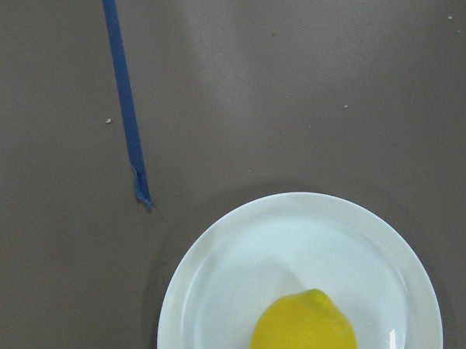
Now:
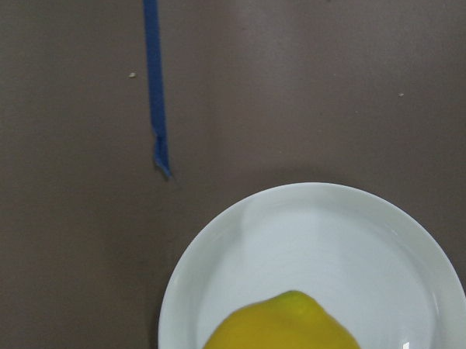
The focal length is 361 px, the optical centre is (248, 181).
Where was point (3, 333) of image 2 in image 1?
out of view
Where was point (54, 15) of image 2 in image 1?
out of view
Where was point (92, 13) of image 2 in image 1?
out of view
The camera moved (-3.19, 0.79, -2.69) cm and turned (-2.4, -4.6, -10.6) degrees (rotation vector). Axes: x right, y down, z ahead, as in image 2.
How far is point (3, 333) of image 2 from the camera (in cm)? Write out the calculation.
Same point in image 1: out of view, so can't triangulate
Depth ≈ 26.1 cm
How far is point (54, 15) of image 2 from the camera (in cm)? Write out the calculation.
Same point in image 1: out of view, so can't triangulate
Depth ≈ 28.1 cm
